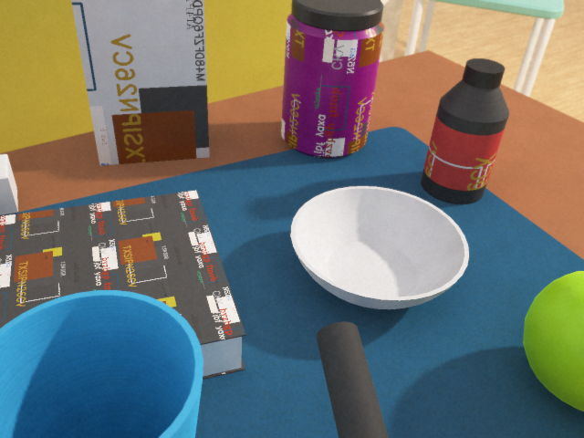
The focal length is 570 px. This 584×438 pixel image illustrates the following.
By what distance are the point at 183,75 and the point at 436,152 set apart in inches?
8.84

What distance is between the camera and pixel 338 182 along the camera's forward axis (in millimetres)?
514

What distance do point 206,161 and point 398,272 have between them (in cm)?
21.5

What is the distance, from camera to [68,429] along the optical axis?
263 mm

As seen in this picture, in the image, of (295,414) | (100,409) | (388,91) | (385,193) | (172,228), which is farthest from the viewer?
(388,91)

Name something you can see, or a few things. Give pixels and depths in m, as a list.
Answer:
- bottle (466,135): 0.457 m
- jar (330,75): 0.487 m
- bowl (379,246): 0.438 m

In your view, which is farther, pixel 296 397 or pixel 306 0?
pixel 306 0

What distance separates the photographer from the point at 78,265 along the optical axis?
362 mm

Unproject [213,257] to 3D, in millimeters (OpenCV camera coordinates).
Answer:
(-52, 26, 375)

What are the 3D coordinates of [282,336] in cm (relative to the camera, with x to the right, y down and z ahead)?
(-0.6, 7.6, 36.7)

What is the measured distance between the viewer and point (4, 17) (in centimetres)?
62.3

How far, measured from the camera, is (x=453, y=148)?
468 mm

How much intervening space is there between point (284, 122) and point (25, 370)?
1.198 feet

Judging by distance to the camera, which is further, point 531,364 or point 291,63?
point 291,63

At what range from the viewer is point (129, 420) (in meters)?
0.277

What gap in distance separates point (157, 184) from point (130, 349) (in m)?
0.261

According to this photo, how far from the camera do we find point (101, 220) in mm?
399

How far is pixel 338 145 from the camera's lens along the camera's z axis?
1.742ft
